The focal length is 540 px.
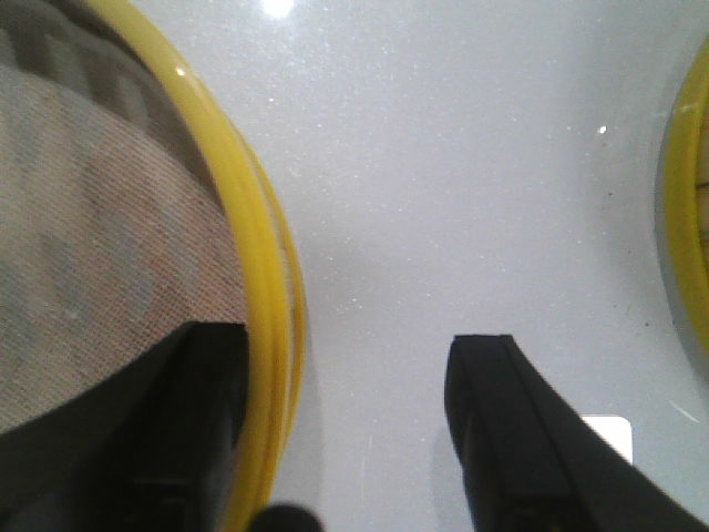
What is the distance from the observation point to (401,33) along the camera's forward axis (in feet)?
0.609

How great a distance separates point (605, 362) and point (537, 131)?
3.13 inches

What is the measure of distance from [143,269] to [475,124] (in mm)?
115

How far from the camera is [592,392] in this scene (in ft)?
0.583

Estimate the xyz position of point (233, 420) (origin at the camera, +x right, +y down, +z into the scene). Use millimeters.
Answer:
(-22, 32, 99)

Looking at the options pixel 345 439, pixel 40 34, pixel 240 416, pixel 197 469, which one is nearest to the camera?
pixel 197 469

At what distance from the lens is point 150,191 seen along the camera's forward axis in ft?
0.487

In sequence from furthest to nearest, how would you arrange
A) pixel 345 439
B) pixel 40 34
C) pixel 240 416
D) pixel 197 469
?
pixel 345 439 > pixel 40 34 > pixel 240 416 > pixel 197 469

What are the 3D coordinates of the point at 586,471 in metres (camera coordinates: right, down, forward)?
(0.031, 0.031, 0.073)

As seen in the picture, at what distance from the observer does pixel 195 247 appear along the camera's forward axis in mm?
148

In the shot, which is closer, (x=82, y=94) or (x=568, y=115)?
(x=82, y=94)

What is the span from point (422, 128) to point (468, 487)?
0.395ft

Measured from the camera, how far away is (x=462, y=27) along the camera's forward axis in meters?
0.186

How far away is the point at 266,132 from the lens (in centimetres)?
18.0

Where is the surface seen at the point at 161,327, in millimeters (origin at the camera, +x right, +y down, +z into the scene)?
(-53, 24, 149)

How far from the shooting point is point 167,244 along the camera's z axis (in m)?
0.149

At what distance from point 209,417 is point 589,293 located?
139 mm

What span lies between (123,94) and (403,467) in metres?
0.138

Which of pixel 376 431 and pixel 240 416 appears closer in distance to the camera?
pixel 240 416

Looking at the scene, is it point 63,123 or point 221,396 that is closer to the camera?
point 221,396

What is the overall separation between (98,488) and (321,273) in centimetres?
11.3

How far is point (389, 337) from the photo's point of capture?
17.7cm

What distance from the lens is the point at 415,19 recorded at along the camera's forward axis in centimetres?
18.6
